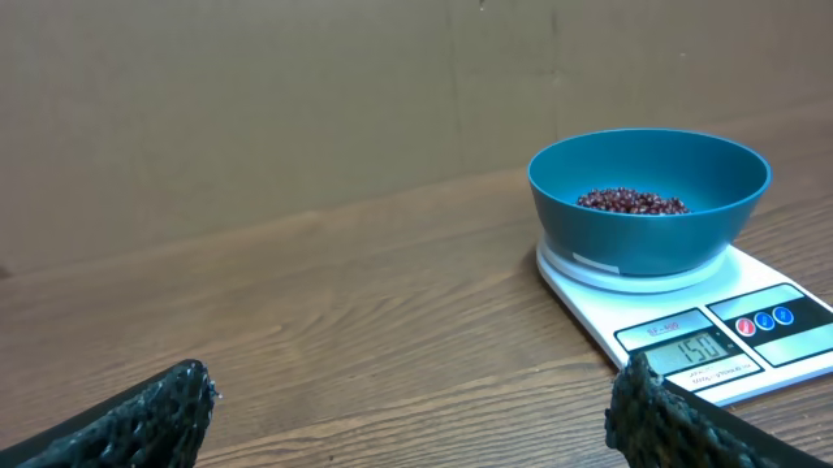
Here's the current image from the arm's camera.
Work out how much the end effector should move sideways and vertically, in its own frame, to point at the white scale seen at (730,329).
Shift 0.210 metres to the right and 0.108 metres down.
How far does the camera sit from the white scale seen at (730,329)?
Looks like 0.281 metres.
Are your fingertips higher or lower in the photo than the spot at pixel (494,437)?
In the photo, the fingertips appear higher than the spot at pixel (494,437).
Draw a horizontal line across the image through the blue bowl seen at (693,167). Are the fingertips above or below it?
In the image, the fingertips are below the blue bowl seen at (693,167).
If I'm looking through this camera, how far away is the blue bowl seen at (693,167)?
0.366 metres or so.
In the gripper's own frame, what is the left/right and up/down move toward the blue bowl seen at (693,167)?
In the tool frame, pointing the fingers straight at the blue bowl seen at (693,167) calls for a shift of 0.239 metres to the right and 0.035 metres down.
